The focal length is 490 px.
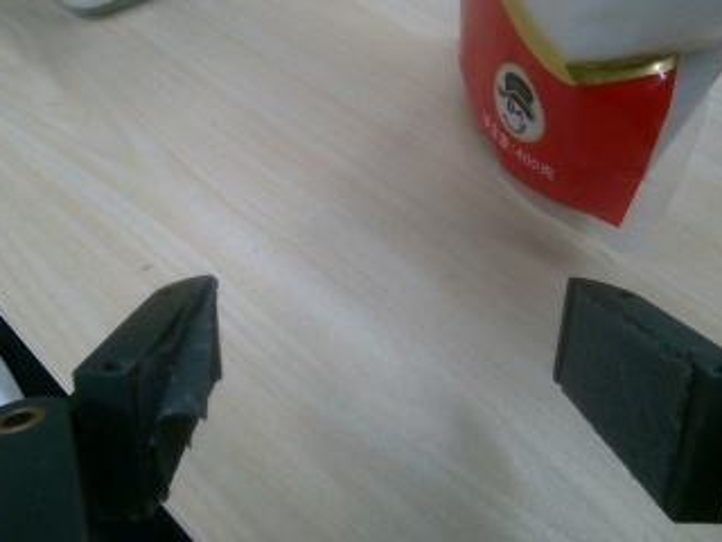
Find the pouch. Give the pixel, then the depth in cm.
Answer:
[576, 125], 12.3 cm

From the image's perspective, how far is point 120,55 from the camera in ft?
0.660

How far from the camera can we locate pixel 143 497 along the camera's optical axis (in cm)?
6.4

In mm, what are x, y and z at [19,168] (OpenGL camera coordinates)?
(-122, 37, -169)

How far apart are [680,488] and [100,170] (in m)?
0.181

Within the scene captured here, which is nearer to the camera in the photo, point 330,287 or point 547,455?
point 547,455

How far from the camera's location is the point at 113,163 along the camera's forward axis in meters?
0.171

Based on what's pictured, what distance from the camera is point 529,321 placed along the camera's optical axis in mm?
145

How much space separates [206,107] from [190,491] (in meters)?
0.136

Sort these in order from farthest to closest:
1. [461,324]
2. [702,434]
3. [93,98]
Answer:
[93,98] > [461,324] > [702,434]

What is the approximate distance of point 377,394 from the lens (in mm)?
132

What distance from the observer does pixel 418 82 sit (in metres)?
0.195

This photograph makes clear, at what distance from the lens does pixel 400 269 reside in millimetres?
152

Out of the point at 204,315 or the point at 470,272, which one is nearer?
the point at 204,315

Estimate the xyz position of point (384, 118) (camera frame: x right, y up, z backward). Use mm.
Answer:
(9, 57, -185)

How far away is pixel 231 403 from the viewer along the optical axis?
0.423 feet

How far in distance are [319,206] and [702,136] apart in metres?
0.144

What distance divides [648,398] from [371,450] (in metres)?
0.069
